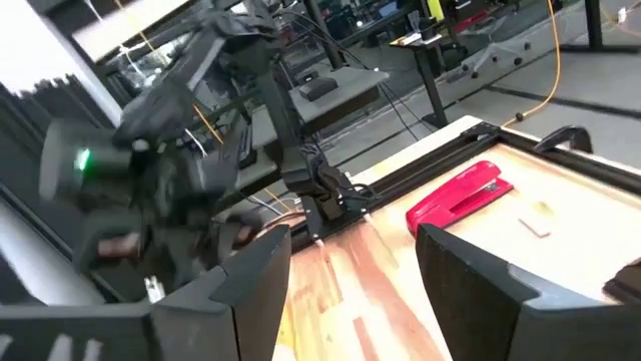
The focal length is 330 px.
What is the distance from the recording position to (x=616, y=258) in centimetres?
36.1

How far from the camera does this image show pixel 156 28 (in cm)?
311.5

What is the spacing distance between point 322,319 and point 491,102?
2.763 m

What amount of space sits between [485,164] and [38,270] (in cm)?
310.6

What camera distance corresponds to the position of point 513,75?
9.627 feet

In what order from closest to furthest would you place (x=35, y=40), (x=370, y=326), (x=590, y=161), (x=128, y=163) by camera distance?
(x=128, y=163)
(x=370, y=326)
(x=590, y=161)
(x=35, y=40)

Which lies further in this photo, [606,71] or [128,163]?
[606,71]

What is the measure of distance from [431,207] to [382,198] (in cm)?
15.3

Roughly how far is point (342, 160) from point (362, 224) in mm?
2420

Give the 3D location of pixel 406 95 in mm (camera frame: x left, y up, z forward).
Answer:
(-874, 928, 3578)

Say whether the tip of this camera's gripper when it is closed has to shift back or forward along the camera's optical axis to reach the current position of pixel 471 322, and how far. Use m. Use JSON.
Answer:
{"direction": "back", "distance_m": 0.035}

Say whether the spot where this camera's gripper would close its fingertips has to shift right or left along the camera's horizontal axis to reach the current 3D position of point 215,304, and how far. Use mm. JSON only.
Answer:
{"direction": "left", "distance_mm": 30}

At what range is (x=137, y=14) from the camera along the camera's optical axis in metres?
3.024

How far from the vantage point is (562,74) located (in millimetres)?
2549

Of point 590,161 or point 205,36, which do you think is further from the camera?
point 590,161

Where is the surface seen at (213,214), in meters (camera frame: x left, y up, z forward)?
(0.107, -0.032, 0.307)

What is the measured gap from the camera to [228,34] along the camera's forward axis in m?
0.482

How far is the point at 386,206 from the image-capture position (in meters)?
0.646

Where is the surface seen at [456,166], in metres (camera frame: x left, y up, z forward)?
(-0.259, 0.026, 0.649)

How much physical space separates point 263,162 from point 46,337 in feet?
3.303

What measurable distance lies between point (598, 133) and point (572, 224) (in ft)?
6.149

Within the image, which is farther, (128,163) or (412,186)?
(412,186)

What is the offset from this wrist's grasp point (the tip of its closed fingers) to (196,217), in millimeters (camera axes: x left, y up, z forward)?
(129, -15, 185)

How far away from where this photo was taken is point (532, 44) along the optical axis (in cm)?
331.8

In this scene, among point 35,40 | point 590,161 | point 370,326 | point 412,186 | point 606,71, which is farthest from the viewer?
point 35,40

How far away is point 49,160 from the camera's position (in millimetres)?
280

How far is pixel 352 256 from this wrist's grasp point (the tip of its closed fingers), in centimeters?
47.5
